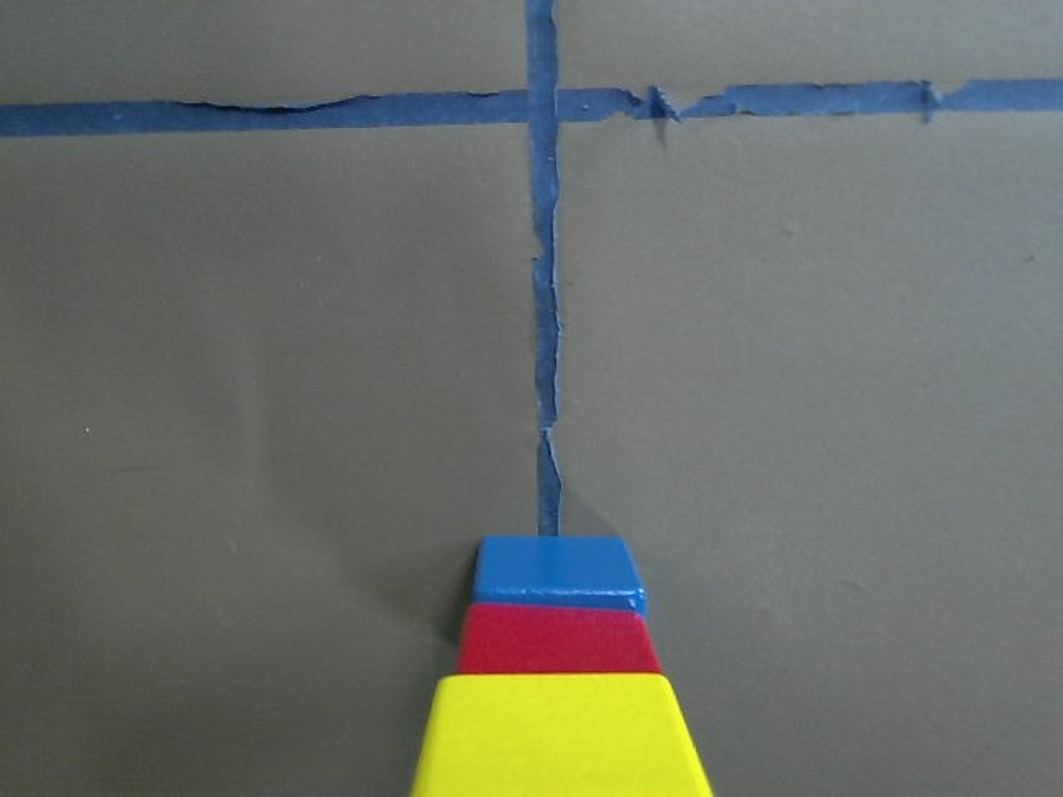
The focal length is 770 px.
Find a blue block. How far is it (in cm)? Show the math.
Location: (537, 572)
Endpoints: (477, 564), (638, 576)
Span in pixels = √((638 - 477)² + (576 - 564)²) = 161 px
True span ≈ 4.9 cm
Depth = focal length × true span / span in pixels = 770 × 4.9 / 161 = 23.4 cm
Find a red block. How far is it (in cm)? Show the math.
Location: (507, 638)
Endpoints: (462, 638), (650, 638)
Span in pixels = 650 - 462 = 188 px
True span ≈ 4.9 cm
Depth = focal length × true span / span in pixels = 770 × 4.9 / 188 = 20.1 cm
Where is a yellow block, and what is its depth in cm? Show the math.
Location: (588, 713)
Endpoints: (426, 735), (688, 735)
Span in pixels = 688 - 426 = 262 px
True span ≈ 5.3 cm
Depth = focal length × true span / span in pixels = 770 × 5.3 / 262 = 15.6 cm
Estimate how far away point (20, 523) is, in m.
0.263
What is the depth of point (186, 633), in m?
0.271
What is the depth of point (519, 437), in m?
0.263
